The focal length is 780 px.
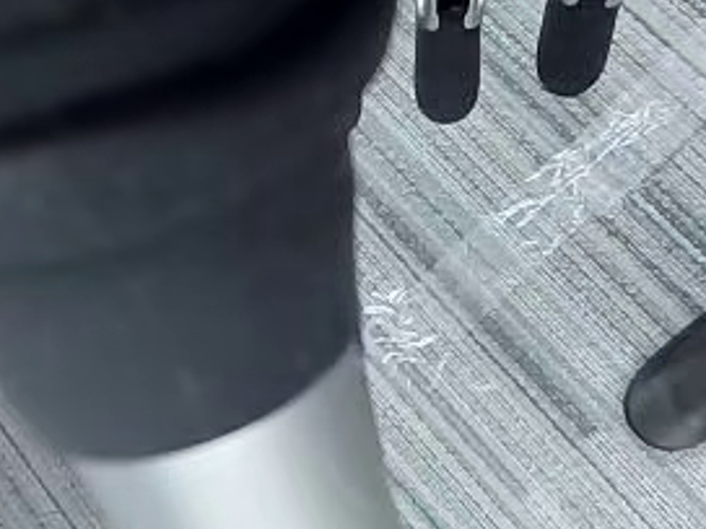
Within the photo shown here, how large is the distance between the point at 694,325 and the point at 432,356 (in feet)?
0.601

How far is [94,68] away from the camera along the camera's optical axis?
1.70 inches

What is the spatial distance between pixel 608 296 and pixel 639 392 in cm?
7.1

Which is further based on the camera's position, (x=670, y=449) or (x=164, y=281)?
(x=670, y=449)

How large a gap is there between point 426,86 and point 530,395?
1.323 ft

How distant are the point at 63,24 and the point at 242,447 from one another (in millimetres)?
31

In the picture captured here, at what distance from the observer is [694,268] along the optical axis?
0.541 metres

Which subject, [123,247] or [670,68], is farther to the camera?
[670,68]

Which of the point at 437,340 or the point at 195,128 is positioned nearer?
the point at 195,128

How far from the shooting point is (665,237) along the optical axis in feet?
1.802

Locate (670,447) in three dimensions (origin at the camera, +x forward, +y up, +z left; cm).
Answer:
(52.8, -12.5, -21.7)

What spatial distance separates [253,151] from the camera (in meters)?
0.049

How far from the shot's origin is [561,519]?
54.5 centimetres

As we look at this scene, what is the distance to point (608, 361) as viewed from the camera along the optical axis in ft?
1.802

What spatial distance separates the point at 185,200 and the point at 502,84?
0.577m

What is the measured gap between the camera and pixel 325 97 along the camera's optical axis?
0.052 metres

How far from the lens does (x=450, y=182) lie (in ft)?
1.962

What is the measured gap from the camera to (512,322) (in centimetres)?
57.2

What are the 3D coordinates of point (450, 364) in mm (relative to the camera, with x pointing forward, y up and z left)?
(581, -75, -73)

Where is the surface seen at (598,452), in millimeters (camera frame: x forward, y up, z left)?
(544, -133, -173)

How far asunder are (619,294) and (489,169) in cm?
13.2
